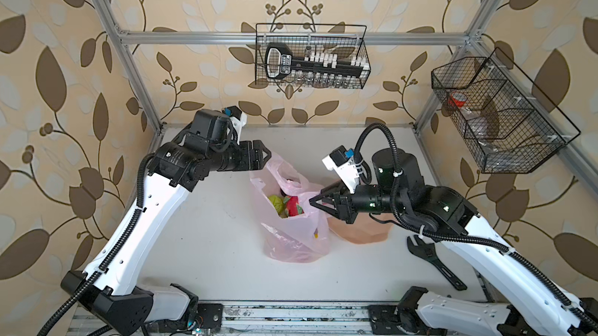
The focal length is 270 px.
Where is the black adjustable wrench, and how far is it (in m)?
(420, 250), 0.868 m
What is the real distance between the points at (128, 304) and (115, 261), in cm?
6.5
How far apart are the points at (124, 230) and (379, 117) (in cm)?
110.6
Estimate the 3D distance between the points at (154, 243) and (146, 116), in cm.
92.3
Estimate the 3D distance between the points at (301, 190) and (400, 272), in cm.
50.1
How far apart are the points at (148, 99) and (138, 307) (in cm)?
90.8
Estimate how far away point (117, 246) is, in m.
0.396
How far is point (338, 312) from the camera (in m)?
0.770
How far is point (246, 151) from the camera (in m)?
0.592
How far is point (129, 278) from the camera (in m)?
0.403
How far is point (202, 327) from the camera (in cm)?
74.3
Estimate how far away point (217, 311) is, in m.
0.767
